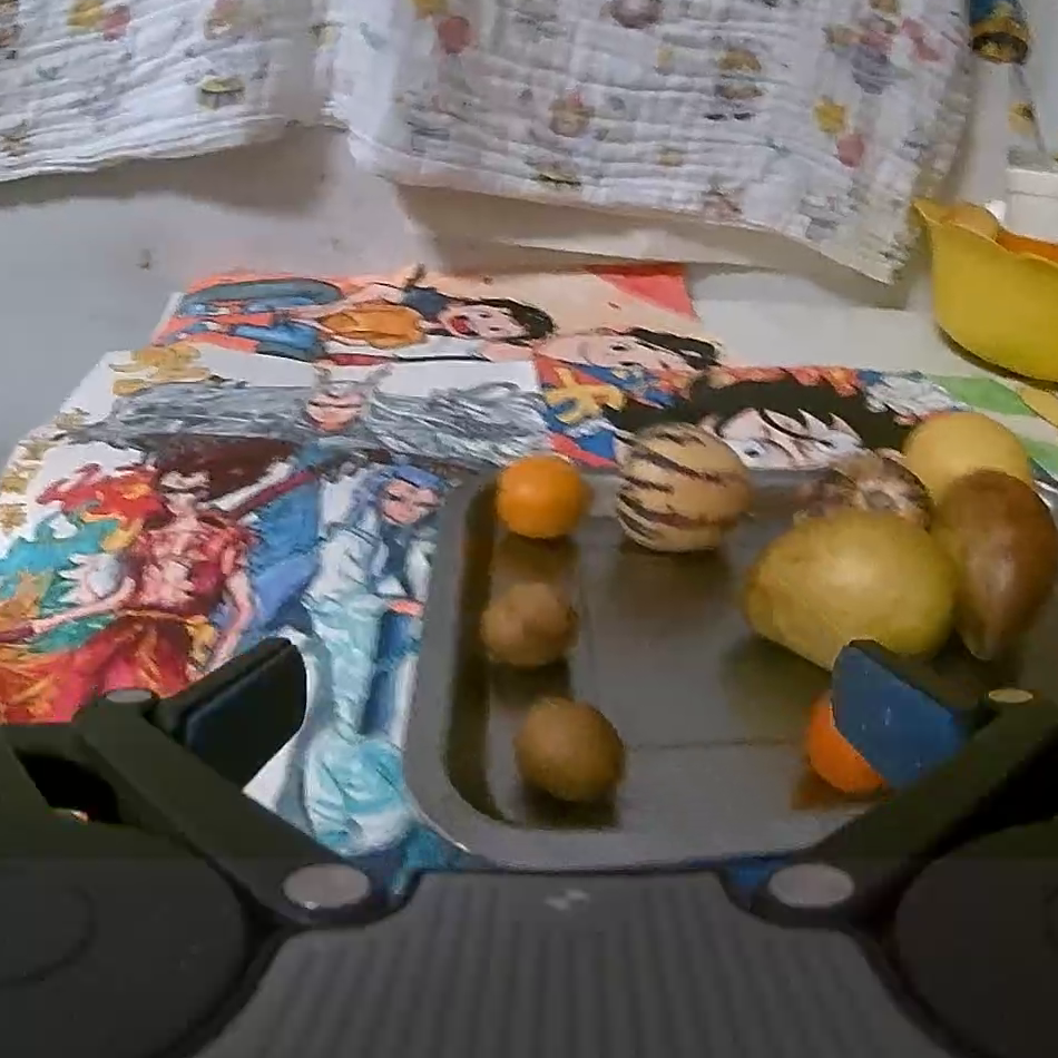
If the striped melon were pushed directly away from the brown fruit @ x=997, y=560, would it move to the left or right in the image? -> Left.
Were this image turned on its side clockwise, would the striped melon be shown below or above the brown fruit @ x=997, y=560? -> Above.
